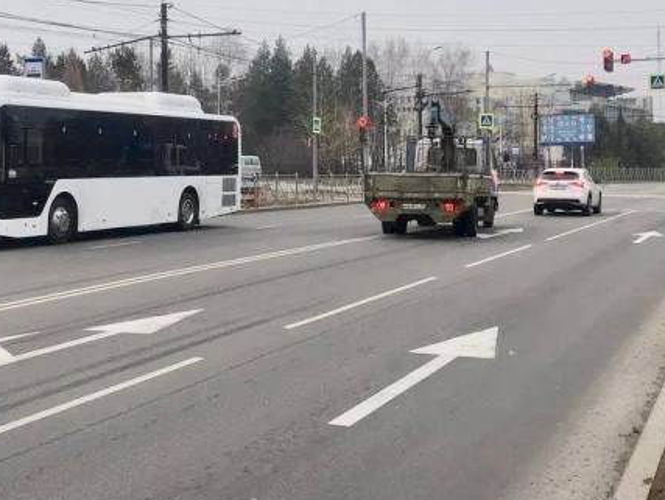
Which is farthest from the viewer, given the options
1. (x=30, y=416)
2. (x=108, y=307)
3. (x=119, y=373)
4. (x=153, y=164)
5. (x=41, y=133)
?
(x=153, y=164)

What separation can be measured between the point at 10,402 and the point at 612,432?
4200 millimetres

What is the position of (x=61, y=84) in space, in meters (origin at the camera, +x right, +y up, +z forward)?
(-6.00, 3.64, 22.06)

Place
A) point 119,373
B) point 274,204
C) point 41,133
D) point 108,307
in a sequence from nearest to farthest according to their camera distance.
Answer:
1. point 119,373
2. point 108,307
3. point 41,133
4. point 274,204

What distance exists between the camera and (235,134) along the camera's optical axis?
28.0 meters

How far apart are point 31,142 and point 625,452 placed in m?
16.0

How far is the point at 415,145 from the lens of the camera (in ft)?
90.5

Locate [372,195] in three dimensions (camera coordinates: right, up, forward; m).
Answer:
(0.93, 1.29, 24.08)

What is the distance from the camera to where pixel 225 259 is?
18.1 m

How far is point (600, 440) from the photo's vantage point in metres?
7.02

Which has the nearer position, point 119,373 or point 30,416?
point 30,416

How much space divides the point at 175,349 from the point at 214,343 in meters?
0.48

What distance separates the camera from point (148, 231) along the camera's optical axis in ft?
85.6

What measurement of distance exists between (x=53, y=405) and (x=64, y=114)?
48.8 feet

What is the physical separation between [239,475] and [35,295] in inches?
311

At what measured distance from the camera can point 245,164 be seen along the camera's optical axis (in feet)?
167

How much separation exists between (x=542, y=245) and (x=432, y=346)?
1285cm

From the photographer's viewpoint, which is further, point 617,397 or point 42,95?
point 42,95

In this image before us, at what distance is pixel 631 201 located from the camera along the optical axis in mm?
49783

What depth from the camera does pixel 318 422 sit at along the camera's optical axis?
714 centimetres

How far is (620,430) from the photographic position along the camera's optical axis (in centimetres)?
727

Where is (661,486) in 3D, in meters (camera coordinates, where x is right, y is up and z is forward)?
(1.73, -1.24, 5.76)
